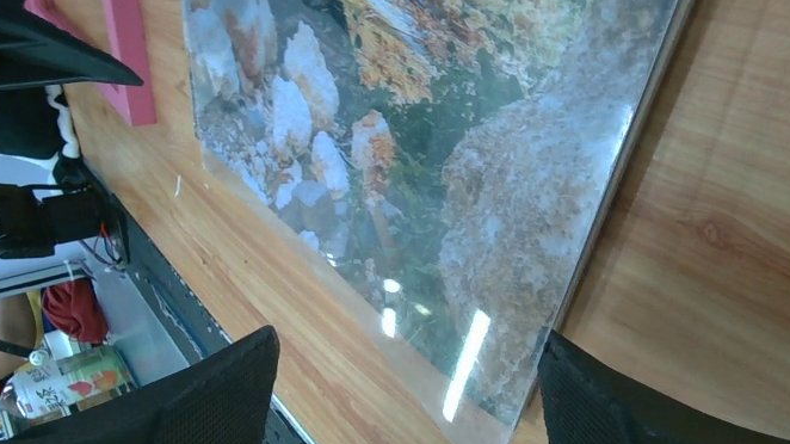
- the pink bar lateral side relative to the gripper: Left.
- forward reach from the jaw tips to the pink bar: 0.285m.
